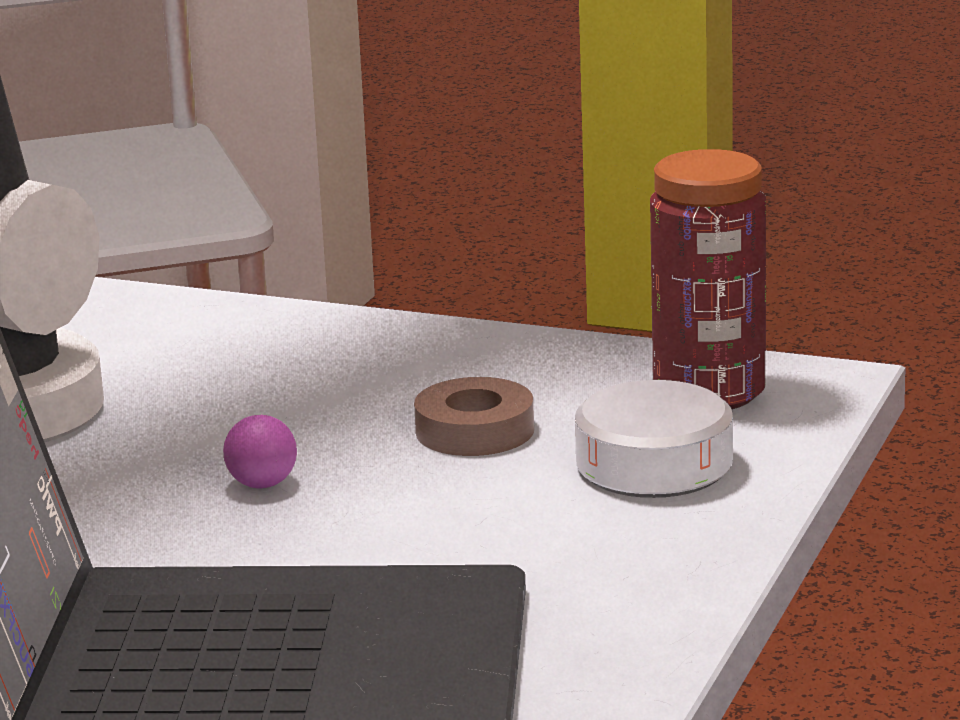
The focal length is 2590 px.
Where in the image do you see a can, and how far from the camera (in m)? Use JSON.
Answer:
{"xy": [654, 438], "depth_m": 1.358}

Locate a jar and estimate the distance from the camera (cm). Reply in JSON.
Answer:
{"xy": [709, 273], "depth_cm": 143.2}

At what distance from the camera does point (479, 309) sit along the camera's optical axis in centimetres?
372.6

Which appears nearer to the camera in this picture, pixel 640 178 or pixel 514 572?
pixel 514 572

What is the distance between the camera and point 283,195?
359.1 centimetres

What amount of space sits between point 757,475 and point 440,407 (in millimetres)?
183

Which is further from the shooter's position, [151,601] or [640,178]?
[640,178]

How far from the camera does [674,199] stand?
1427 millimetres

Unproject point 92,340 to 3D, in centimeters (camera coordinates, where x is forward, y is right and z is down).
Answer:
(161.0, -24.1, -1.2)

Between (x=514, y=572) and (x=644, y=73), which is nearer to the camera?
(x=514, y=572)

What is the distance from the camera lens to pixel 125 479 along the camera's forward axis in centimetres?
141.9

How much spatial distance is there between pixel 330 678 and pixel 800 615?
1.72 m

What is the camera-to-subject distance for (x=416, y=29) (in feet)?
16.85

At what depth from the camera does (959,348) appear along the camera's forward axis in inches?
138.65

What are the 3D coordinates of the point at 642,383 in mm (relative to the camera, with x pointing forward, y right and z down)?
(1425, 90, 13)

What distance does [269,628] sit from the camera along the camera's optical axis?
1.23 m

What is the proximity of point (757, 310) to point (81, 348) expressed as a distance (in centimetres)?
39.2

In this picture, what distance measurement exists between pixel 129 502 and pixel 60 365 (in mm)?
128

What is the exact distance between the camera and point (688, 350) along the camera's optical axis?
145.3 cm
